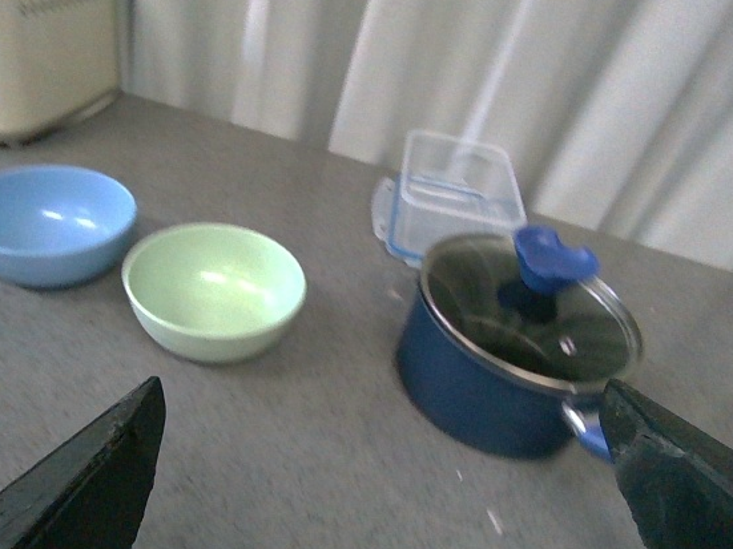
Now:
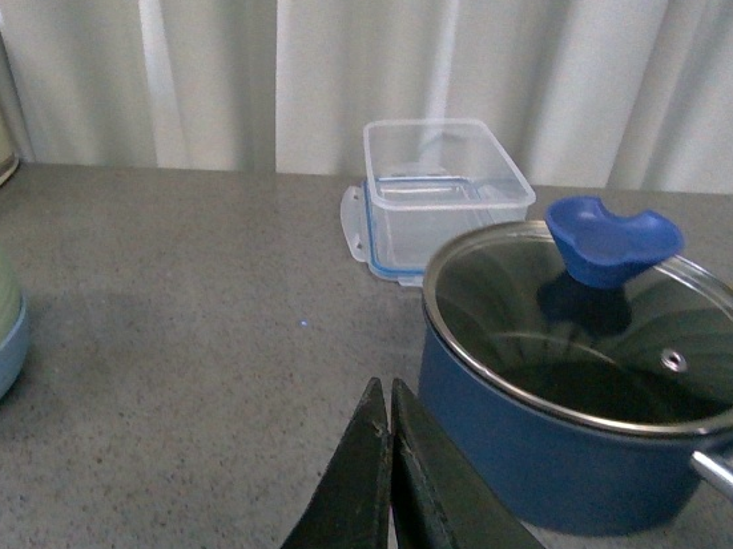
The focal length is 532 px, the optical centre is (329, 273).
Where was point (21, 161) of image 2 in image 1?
[121, 91]
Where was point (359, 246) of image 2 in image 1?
[382, 227]
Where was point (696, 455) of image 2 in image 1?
[563, 403]
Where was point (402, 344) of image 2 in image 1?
[396, 306]
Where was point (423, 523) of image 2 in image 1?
on the gripper
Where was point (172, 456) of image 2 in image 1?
hidden
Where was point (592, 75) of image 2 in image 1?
[605, 135]
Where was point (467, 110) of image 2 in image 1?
[497, 139]
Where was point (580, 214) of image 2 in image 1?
[538, 238]
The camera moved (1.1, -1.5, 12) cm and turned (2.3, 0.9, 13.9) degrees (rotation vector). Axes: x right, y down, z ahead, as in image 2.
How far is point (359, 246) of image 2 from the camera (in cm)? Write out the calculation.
Same point in image 1: (382, 227)
Lens distortion: small
Corrected for the turn = (382, 227) rotated by (-2.3, -0.9, -13.9) degrees = (364, 238)
Disparity in y = 238 - 246 = -8 px, too small to triangulate
Depth by eye: about 47.8 cm
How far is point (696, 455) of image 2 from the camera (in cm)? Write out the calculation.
Same point in image 1: (563, 403)
Lens distortion: small
Corrected for the turn = (563, 403) rotated by (-2.3, -0.9, -13.9) degrees = (582, 365)
Disparity in x = 582 - 696 = -114 px
Pixels from centre = 582 - 329 = 253 px
Depth = (focal length * move right - pixels from centre * move ahead) / disparity = (532 * 1.1 - 253 * 12) / (-114) = (585.2 - 3036) / (-114) = -2450.8 / (-114) = 21.5 cm
